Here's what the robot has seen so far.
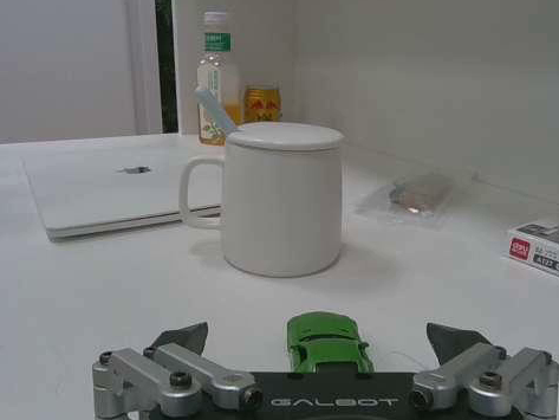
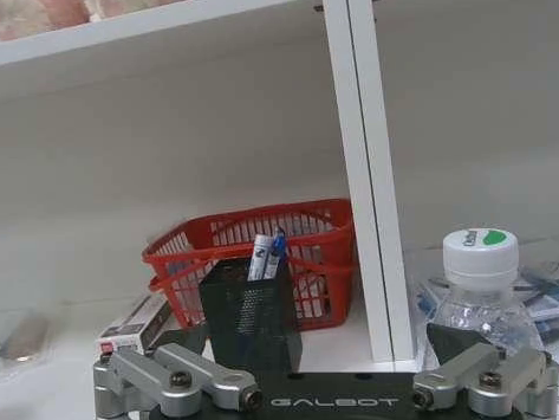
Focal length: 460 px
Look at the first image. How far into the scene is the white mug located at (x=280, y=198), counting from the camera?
30.7 centimeters
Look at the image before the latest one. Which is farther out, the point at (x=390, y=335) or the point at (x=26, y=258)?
the point at (x=26, y=258)
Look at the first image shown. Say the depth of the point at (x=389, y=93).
71.0 centimeters
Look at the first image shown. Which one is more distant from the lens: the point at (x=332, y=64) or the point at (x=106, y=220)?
the point at (x=332, y=64)
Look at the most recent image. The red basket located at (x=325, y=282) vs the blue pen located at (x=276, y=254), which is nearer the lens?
the blue pen
